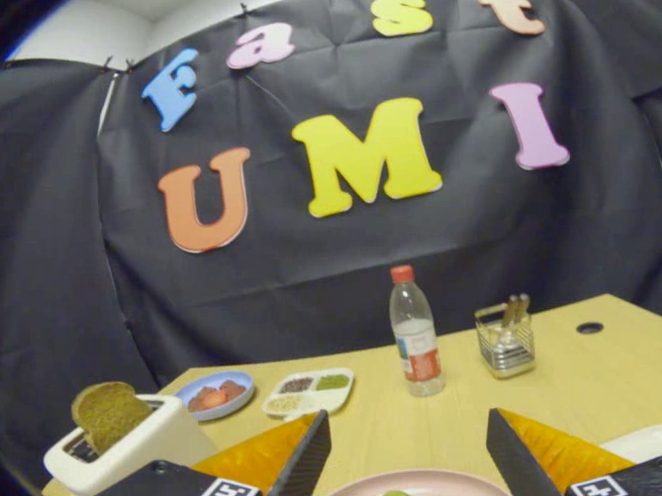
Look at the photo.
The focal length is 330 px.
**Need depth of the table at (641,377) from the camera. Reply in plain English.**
The distance between the lens and the table at (641,377) is 24.8cm.

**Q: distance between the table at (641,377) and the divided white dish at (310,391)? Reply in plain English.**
The vector from the table at (641,377) to the divided white dish at (310,391) has a length of 54.8cm.

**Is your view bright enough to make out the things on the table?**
Yes, the scene is lit well enough to make out the things on the table, though the image looks a little soft.

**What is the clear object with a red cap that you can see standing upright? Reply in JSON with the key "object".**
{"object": "plastic bottle"}

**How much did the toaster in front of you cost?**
I can't tell what the toaster cost from this photo.

